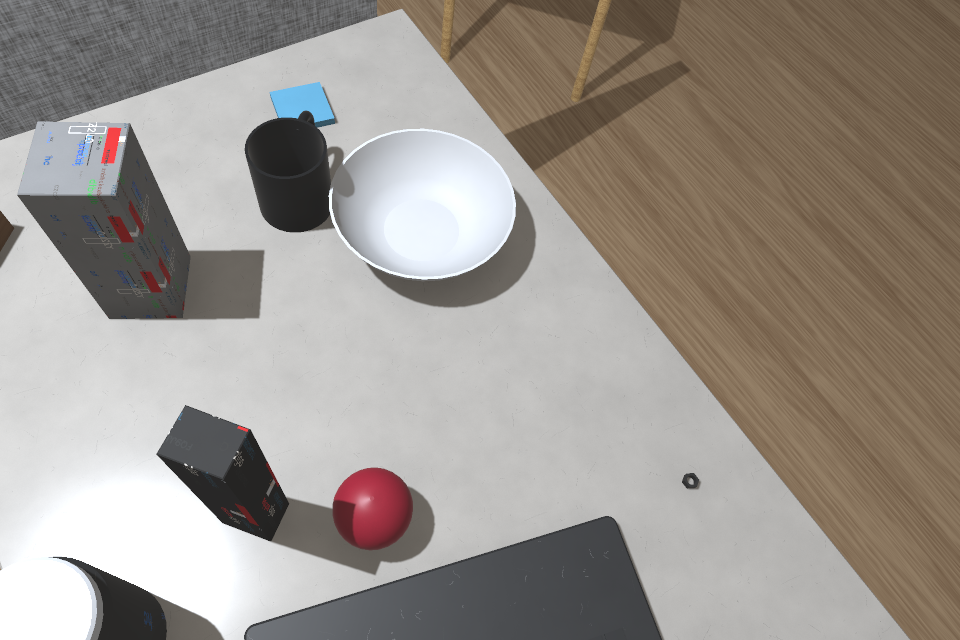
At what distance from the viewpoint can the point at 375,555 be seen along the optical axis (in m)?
0.607

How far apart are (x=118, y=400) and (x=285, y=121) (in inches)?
12.18

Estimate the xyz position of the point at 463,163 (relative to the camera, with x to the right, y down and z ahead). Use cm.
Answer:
(-1.8, -17.1, 77.4)

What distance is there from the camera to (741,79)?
2.081m

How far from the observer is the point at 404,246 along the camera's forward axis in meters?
0.752

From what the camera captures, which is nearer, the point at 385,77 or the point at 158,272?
the point at 158,272

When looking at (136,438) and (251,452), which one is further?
(136,438)

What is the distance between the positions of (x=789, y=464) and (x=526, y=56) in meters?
1.290

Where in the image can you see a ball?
(372, 508)

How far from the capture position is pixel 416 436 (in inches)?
25.98

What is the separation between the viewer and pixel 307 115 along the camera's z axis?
729 mm

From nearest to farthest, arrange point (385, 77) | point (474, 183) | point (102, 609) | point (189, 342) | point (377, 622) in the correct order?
point (102, 609), point (377, 622), point (189, 342), point (474, 183), point (385, 77)

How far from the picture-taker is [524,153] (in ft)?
6.091

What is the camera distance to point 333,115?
2.727ft

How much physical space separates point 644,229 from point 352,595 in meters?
1.385

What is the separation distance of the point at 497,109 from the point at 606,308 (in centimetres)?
129.9

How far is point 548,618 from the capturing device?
0.587m

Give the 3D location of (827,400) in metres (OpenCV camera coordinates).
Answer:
(0.788, 0.183, 1.611)

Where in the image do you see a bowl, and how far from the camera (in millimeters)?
[422, 204], 780 millimeters
